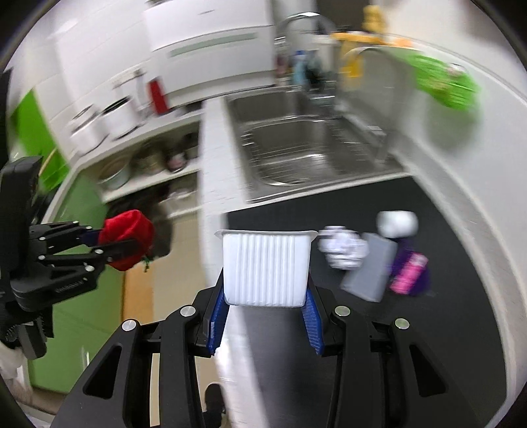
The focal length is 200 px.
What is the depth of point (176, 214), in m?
1.412
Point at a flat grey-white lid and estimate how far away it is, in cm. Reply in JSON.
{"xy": [371, 272], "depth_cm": 26.2}
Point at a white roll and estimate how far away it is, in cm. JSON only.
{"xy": [397, 224], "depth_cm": 27.1}
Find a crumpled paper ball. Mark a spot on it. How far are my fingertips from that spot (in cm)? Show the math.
Where the fingertips would meet: at (267, 279), depth ≈ 12.9 cm
Crumpled paper ball: at (344, 251), depth ≈ 25.1 cm
Forward = object depth − fingertip depth = 25.1 − 12.9 = 12.2 cm
Right of the fingertips ≈ 10.3 cm
Down from the fingertips ≈ 0.0 cm
Total distance = √(forward² + right² + down²) = √(12.2² + 10.3² + 0.0²) = 16.0 cm
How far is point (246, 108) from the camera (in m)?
0.866
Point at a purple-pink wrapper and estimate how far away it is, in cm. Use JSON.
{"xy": [410, 272], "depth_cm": 23.1}
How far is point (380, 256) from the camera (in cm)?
27.4
